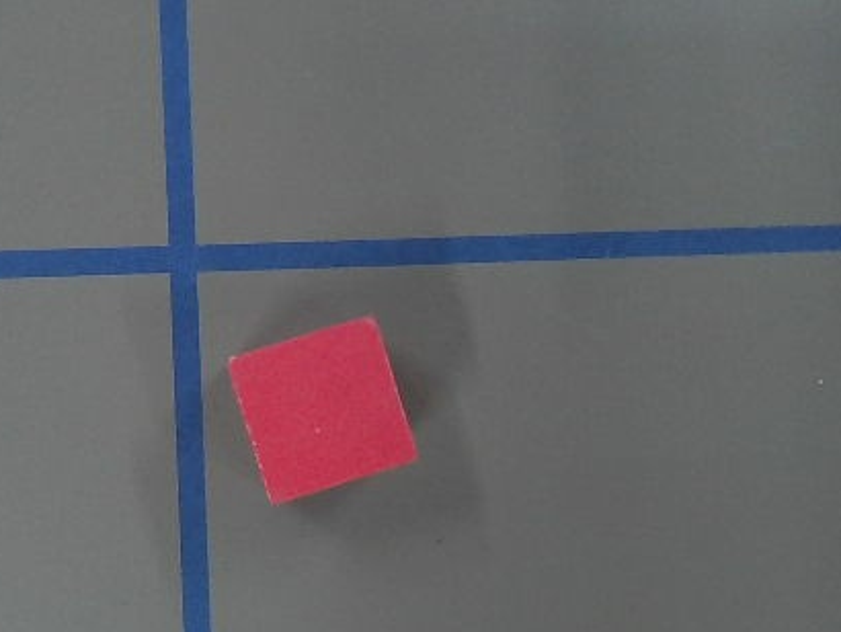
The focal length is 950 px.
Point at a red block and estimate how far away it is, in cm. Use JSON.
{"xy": [318, 395], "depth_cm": 30.0}
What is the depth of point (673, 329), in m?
0.36
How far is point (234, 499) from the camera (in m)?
0.35
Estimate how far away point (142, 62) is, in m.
0.34
